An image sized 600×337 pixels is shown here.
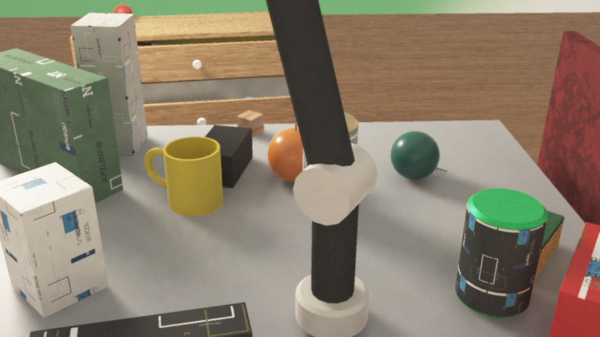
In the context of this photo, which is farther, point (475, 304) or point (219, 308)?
point (475, 304)

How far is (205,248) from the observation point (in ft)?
2.442

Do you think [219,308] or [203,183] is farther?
[203,183]

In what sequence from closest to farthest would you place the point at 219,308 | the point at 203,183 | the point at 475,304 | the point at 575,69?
the point at 219,308
the point at 475,304
the point at 203,183
the point at 575,69

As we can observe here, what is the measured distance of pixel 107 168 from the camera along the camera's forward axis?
0.832 metres

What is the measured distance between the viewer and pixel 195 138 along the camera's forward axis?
0.831 metres

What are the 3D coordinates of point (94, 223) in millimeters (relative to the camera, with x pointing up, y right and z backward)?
(-55, -203, -641)

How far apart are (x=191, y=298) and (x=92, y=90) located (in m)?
0.290

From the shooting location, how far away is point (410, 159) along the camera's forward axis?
0.856 meters

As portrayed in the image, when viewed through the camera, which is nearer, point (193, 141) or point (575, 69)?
point (193, 141)

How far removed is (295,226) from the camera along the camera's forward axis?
78.7cm

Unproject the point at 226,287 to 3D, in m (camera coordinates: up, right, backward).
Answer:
(-0.125, -0.077, -0.680)

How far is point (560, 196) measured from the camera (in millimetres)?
854

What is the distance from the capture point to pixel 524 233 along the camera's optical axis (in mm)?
589

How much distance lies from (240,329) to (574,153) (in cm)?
66.7

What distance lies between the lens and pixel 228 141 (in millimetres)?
890

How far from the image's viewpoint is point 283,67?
528 mm

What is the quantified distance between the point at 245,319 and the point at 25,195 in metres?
0.238

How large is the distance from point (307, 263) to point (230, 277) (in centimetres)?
8.6

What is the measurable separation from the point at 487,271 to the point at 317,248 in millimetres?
167

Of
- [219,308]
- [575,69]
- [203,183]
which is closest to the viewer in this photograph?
[219,308]

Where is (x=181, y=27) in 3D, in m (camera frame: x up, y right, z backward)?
(0.465, -0.390, -2.138)

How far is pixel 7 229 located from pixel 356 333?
13.78 inches
